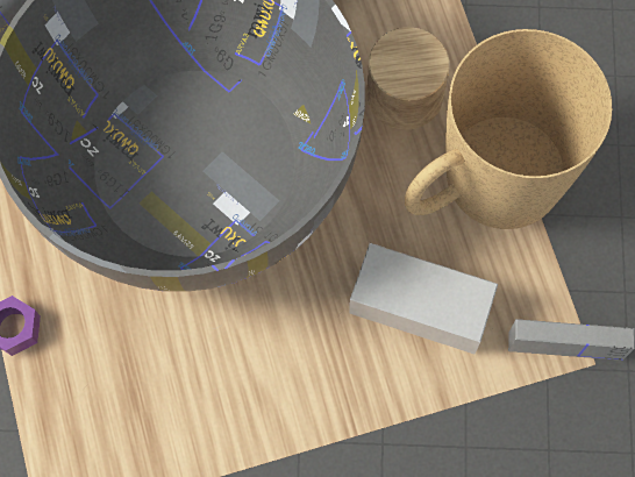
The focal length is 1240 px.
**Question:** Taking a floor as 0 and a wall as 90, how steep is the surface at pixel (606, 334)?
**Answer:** approx. 0 degrees

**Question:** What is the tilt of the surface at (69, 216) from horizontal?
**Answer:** approx. 58 degrees

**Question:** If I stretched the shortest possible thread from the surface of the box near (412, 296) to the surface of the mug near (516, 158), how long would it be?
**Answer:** approx. 26 mm

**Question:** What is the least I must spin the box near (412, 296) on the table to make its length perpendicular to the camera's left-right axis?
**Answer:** approx. 69 degrees

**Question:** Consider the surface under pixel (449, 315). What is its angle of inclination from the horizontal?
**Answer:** approx. 0 degrees

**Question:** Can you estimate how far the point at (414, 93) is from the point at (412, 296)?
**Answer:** approx. 137 mm

